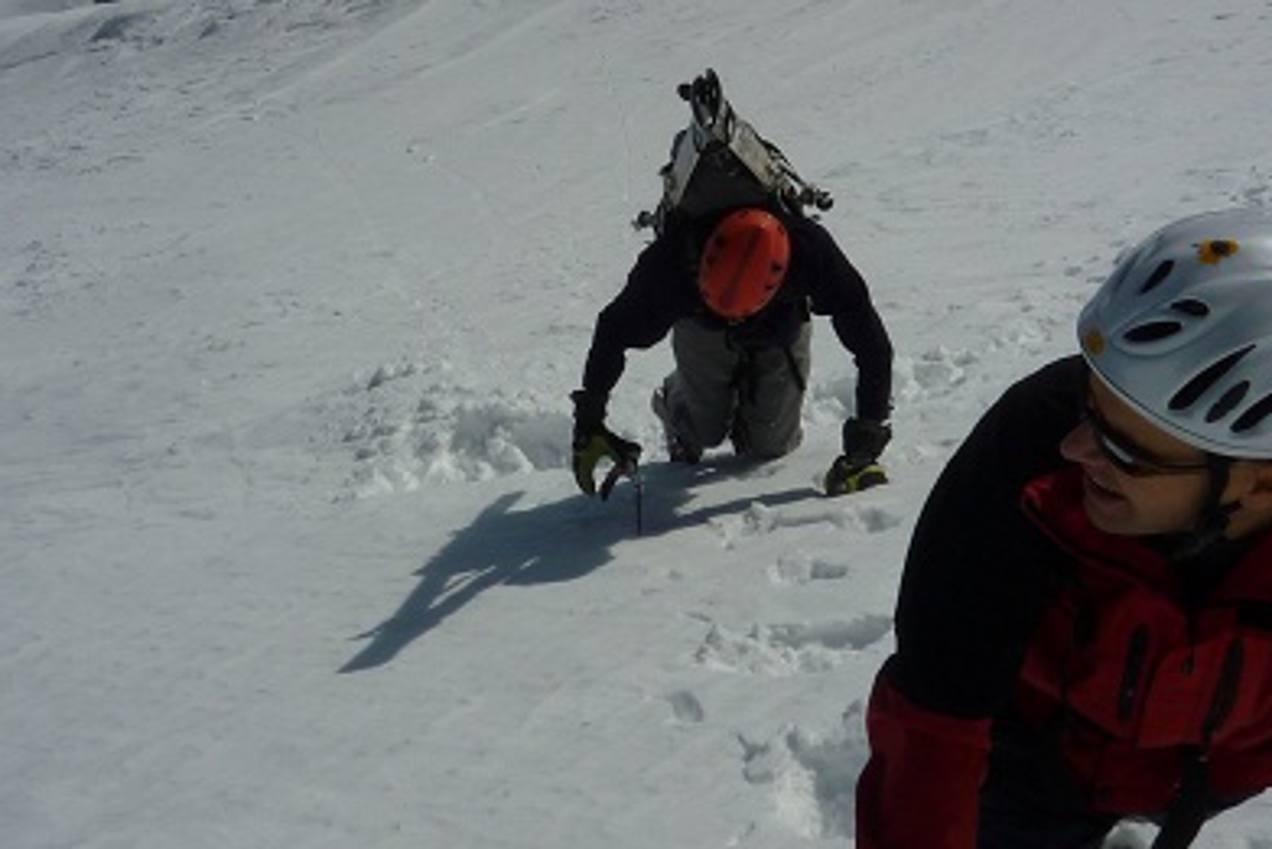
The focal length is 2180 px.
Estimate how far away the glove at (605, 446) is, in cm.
540.0
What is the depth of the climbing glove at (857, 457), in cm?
540.0
